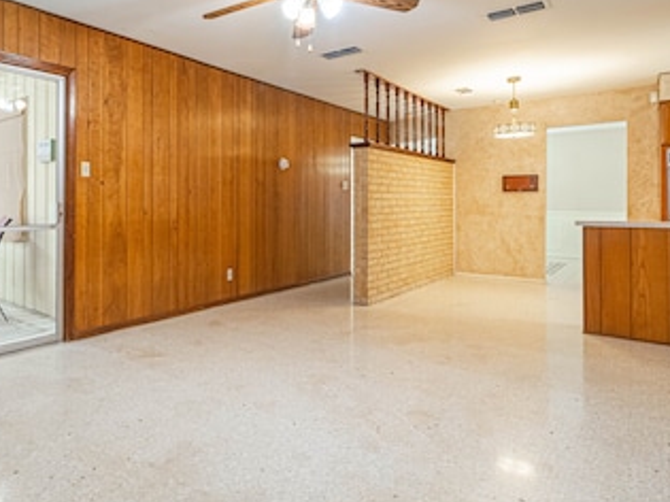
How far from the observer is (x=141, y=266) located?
14.0 feet

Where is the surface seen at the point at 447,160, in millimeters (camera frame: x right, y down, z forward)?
(1469, -1345, 7822)

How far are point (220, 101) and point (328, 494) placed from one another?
4.03 meters

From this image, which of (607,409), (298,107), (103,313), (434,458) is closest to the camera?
(434,458)

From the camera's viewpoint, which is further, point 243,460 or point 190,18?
point 190,18

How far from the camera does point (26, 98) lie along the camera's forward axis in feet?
11.3

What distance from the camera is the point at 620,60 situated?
5.66 m

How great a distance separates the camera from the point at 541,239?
7.72 m

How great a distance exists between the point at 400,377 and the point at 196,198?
254 centimetres

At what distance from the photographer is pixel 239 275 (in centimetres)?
550

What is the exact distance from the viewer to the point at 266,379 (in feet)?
10.6

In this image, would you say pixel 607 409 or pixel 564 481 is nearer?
pixel 564 481

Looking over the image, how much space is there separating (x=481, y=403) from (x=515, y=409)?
6.1 inches

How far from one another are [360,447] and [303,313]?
8.82ft

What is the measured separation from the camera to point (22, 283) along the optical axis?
3781mm

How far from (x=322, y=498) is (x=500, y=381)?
1752mm

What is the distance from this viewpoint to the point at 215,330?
14.1ft

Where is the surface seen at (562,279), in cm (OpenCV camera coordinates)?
(276, 29, 771)

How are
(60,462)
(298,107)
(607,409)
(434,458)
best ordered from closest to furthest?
(60,462), (434,458), (607,409), (298,107)

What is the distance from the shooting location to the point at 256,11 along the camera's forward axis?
3571 mm

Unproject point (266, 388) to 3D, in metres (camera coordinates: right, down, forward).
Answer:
(-0.44, 0.79, 3.09)

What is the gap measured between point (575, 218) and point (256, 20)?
17.3 ft
